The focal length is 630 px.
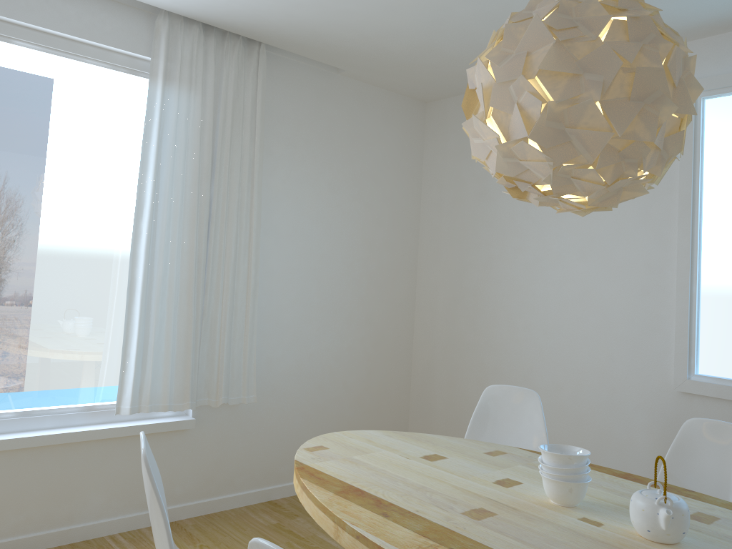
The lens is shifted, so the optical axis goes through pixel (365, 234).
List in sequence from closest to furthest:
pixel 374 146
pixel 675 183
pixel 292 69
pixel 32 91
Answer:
pixel 32 91 < pixel 675 183 < pixel 292 69 < pixel 374 146

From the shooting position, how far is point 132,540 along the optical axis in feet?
10.3

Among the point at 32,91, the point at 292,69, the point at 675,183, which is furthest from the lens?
the point at 292,69

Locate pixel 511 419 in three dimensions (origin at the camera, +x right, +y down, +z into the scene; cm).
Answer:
(68, 87, 295)

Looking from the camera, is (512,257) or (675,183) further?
(512,257)

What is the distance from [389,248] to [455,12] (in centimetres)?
182

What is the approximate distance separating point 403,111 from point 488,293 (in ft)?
4.76

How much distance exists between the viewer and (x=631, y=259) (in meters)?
3.44

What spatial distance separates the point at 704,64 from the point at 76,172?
3.25m

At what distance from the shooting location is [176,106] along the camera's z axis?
11.0ft

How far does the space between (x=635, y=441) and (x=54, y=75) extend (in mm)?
3515

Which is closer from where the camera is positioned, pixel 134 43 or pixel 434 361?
pixel 134 43

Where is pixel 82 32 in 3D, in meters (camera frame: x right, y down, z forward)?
(-1.41, -1.00, 3.14)

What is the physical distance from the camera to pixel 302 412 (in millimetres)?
3972

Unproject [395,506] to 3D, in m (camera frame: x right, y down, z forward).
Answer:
(0.08, 0.77, 1.79)

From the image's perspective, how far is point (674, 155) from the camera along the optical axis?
5.50ft

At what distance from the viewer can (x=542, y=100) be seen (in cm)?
159

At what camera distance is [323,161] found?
410 centimetres

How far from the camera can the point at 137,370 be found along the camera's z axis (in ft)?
10.5

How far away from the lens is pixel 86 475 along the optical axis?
3122 millimetres

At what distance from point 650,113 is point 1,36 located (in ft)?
9.41

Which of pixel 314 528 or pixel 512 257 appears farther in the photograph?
pixel 512 257

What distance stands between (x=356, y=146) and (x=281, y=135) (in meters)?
0.60
